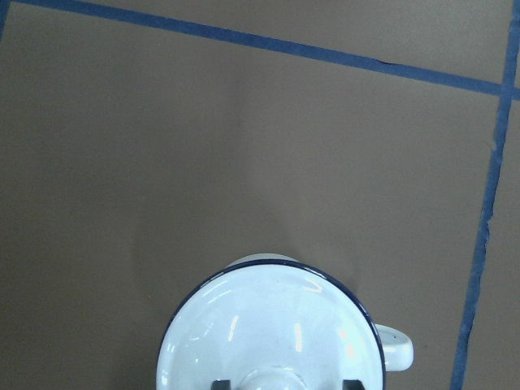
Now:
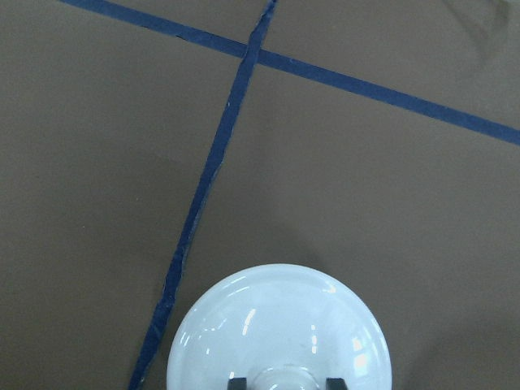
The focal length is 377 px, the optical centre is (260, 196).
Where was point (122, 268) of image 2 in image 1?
out of view
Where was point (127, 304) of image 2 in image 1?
out of view
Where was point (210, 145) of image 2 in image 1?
out of view
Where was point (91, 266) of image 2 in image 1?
out of view
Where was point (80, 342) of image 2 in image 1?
out of view
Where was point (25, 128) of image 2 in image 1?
out of view
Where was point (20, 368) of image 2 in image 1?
out of view
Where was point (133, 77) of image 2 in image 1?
out of view
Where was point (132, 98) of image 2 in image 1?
out of view
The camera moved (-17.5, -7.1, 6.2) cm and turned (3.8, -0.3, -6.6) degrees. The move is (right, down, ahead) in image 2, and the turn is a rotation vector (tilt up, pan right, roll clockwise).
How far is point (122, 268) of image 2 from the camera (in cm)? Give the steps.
Same point in image 1: out of view, so can't triangulate
Estimated depth ≈ 23.0 cm
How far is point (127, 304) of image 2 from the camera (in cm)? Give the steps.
Same point in image 1: out of view, so can't triangulate
Estimated depth ≈ 22.7 cm
